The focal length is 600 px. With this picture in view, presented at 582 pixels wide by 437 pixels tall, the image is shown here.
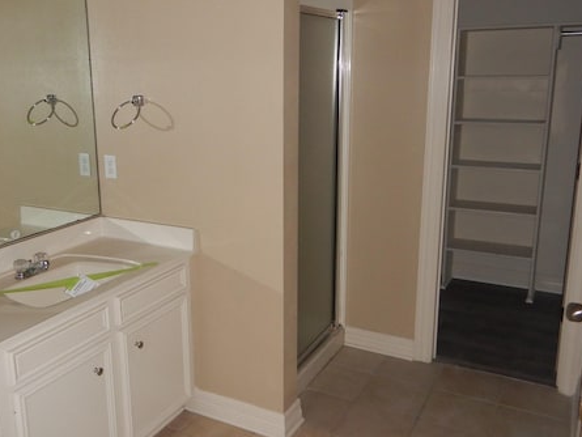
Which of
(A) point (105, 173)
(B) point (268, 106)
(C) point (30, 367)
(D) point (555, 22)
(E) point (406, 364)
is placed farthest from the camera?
(D) point (555, 22)

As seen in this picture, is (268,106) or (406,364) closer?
(268,106)

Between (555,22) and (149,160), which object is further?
(555,22)

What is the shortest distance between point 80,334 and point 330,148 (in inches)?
66.6

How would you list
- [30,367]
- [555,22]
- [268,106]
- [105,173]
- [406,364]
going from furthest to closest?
[555,22] → [406,364] → [105,173] → [268,106] → [30,367]

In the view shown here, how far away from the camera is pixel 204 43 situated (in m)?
2.39

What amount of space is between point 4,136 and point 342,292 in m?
2.02

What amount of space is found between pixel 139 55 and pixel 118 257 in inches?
34.6

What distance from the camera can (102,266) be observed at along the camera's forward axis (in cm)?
245

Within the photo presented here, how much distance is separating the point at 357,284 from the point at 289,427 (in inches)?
41.1

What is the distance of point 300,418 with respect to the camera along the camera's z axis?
2771mm

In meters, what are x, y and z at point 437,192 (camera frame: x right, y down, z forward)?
(0.75, -0.13, 3.14)

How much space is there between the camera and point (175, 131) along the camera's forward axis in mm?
2542

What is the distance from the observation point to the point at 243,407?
2710 mm

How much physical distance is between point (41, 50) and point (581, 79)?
3440 millimetres

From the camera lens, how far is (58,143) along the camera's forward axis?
258 centimetres

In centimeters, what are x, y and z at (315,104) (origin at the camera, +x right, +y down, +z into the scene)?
(12, -57, 297)

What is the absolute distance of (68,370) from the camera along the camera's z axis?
201 cm

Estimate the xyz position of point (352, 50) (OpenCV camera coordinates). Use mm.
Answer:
(323, -892, 3174)

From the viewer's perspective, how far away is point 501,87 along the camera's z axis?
14.2ft

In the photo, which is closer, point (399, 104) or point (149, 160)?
point (149, 160)

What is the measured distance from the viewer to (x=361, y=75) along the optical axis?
3194mm

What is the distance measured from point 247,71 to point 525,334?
2486mm
